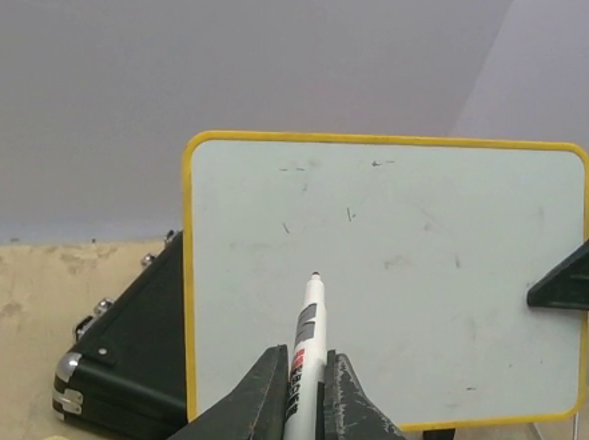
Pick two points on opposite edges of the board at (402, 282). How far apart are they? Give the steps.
Real span ≈ 24.8 cm
Opposite edges: (185, 276), (528, 287)
Span in pixels = √((528 - 185)² + (287 - 276)²) = 343 px
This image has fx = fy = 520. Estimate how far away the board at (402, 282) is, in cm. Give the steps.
Distance = focal length · real span / span in pixels = 520 · 24.8 / 343 = 37.6 cm
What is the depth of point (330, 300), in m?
0.364
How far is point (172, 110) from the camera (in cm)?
61.3
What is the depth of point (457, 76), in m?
0.870
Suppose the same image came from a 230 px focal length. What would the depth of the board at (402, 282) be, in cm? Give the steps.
Distance = focal length · real span / span in pixels = 230 · 24.8 / 343 = 16.6 cm
